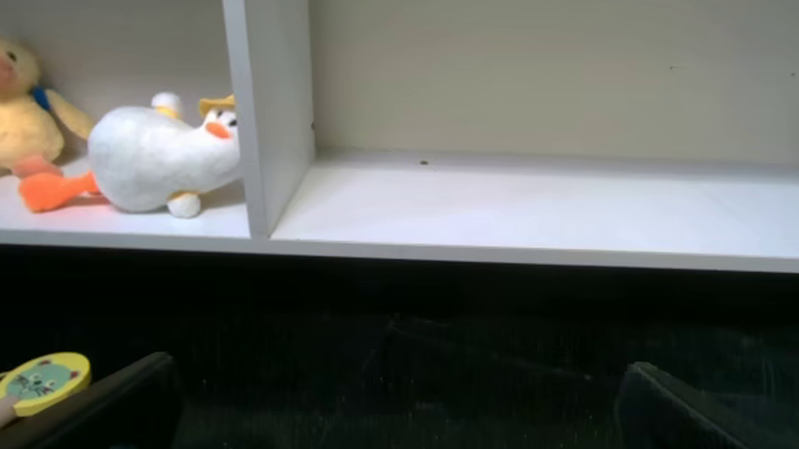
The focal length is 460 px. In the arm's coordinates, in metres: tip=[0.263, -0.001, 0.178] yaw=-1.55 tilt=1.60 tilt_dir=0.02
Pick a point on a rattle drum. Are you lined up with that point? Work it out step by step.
Rattle drum: pixel (38, 383)
Where the gripper would land if lowered vertically: below the picture
Offset right in the picture ≈ -0.233 m
Offset up in the picture ≈ 0.135 m
Picture right, in the arm's axes = (cos(yaw), sin(yaw)) = (cos(-1.55), sin(-1.55)) = (0.021, -1.000)
Picture up, in the arm's axes = (-sin(yaw), cos(yaw)) = (1.000, 0.021)
Move = offset right × picture right + offset up × picture up = -0.233 × (0.021, -1.000) + 0.135 × (1.000, 0.021) = (0.130, 0.236) m
Target = tip + move = (0.263, -0.001) + (0.130, 0.236) = (0.393, 0.235) m
Distance to move = √(0.130² + 0.236²) = 0.269 m
Lined up (within 0.02 m)? 0.269 ≥ 0.02, so no
